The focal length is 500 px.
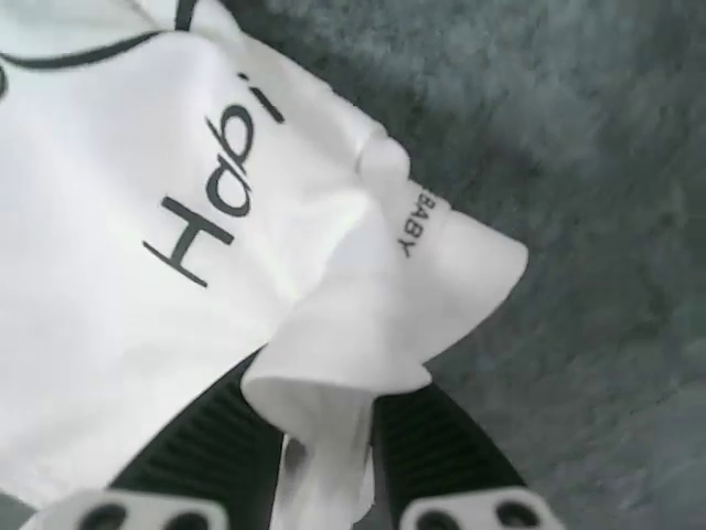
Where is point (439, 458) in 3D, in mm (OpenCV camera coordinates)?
(14, 34, 89)

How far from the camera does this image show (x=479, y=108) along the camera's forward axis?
0.143 metres

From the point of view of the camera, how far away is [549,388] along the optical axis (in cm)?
17.8

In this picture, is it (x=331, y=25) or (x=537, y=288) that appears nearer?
(x=331, y=25)

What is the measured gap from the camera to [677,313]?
0.562 feet

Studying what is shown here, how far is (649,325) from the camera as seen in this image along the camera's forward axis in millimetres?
172

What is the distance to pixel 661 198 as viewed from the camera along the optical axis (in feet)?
0.513

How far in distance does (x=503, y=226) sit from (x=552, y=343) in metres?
0.047

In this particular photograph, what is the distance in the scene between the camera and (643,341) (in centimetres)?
17.4

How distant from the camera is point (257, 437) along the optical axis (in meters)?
0.095

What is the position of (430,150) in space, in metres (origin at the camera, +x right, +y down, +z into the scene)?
(0.020, -0.034, 0.146)

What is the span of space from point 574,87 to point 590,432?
12.4 cm

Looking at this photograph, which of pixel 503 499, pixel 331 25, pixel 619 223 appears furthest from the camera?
pixel 619 223

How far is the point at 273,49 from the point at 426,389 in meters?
0.096

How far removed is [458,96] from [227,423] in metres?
0.105

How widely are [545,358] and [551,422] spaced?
0.090ft

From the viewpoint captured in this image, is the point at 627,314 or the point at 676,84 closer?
the point at 676,84

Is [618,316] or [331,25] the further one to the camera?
[618,316]

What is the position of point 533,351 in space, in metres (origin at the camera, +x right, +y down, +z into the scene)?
(0.059, 0.030, 0.172)

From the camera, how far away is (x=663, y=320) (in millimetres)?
172

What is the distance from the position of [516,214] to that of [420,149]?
37 mm

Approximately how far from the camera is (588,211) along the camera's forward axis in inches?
6.14

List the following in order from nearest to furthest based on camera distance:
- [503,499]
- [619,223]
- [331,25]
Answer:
[503,499] < [331,25] < [619,223]
